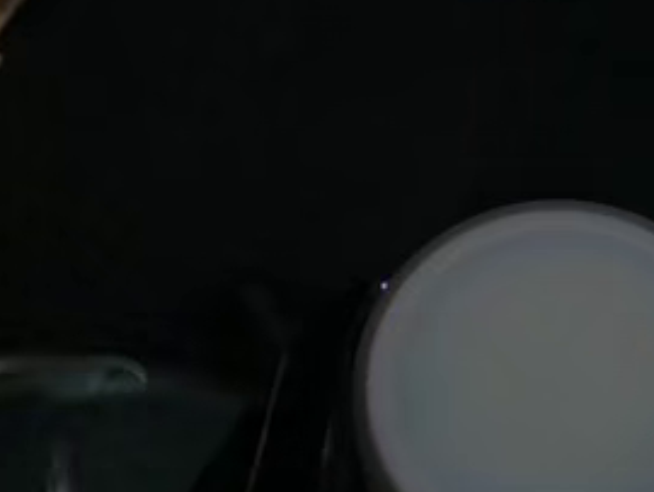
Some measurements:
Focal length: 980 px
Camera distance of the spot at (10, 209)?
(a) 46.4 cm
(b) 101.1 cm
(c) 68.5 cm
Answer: (c)
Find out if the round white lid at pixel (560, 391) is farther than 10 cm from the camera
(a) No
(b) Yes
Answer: (a)
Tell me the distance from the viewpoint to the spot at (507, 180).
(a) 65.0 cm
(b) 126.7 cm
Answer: (a)
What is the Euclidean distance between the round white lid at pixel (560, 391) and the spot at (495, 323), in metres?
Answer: 0.008 m.
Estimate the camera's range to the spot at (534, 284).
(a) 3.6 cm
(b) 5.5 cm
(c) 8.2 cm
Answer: (c)
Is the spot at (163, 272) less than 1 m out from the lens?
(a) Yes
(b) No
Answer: (a)
